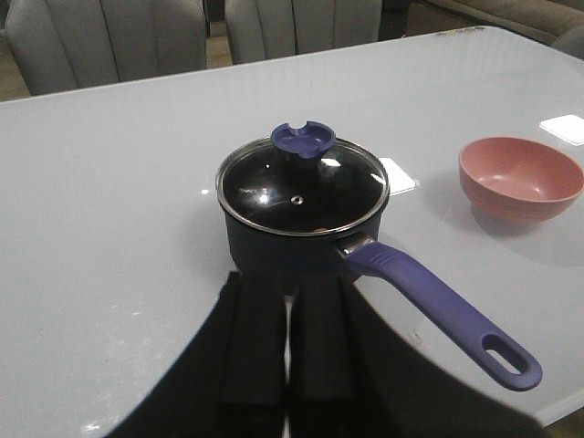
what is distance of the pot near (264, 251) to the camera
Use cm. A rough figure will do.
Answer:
about 41cm
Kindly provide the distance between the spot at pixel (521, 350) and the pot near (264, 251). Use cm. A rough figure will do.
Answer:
about 22cm
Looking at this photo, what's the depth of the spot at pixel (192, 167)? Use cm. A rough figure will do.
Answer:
about 62cm
